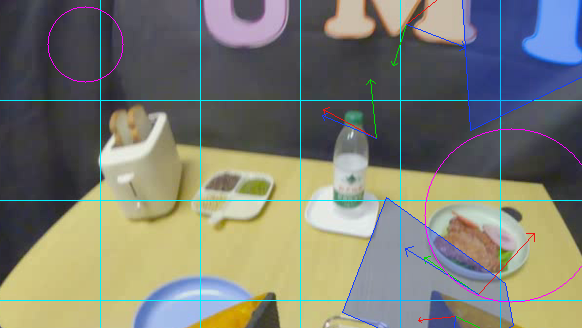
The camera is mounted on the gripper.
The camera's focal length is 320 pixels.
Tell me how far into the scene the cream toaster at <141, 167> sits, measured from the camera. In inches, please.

That's 22.7 in.

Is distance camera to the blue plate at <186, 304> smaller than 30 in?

Yes

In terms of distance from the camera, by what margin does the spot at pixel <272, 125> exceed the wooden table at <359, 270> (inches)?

The spot at pixel <272, 125> is farther by 15.1 in.

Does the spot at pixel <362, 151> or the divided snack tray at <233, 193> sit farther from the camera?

It's the divided snack tray at <233, 193>.

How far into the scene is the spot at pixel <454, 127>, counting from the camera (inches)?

Somewhere near 26.7 in.

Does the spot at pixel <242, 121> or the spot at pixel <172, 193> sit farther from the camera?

The spot at pixel <242, 121>, it's more distant.

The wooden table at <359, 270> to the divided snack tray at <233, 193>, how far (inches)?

They're about 13.3 in apart.

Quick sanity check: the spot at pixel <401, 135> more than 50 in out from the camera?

No

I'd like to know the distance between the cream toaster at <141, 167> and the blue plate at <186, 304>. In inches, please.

Around 11.9 in.

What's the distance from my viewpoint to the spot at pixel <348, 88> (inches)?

28.8 in.

